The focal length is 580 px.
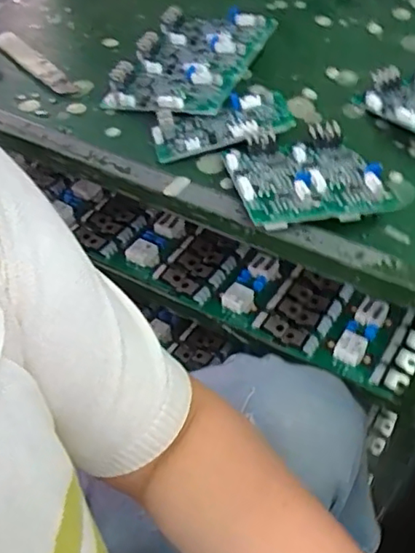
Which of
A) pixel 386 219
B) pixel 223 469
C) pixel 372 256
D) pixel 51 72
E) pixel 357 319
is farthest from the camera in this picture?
pixel 51 72

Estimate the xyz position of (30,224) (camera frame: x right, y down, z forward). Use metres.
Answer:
(-0.072, -0.020, 0.250)

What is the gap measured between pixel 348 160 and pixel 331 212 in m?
0.072

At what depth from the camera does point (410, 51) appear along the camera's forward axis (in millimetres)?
547

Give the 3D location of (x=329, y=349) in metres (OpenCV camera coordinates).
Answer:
(0.098, 0.059, 0.457)

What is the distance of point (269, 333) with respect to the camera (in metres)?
0.469

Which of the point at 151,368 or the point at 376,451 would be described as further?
the point at 376,451

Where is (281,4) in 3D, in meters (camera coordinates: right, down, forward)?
(0.074, -0.263, 0.613)

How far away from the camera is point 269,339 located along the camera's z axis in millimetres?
468

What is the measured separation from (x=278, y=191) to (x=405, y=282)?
0.110 meters

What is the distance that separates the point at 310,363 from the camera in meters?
0.449

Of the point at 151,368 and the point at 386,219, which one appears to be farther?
the point at 386,219

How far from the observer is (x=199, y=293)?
502 millimetres

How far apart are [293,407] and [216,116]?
0.233 m

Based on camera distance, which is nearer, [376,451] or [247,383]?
[247,383]

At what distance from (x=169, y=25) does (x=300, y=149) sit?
0.217 m

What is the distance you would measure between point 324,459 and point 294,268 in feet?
0.618

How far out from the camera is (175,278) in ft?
1.694

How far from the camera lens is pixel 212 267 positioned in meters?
0.522

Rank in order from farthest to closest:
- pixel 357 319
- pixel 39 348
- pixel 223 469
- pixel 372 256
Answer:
pixel 357 319
pixel 372 256
pixel 223 469
pixel 39 348

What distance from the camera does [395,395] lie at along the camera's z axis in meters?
0.422

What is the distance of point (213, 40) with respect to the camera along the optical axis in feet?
1.768

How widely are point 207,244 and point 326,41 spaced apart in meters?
0.220
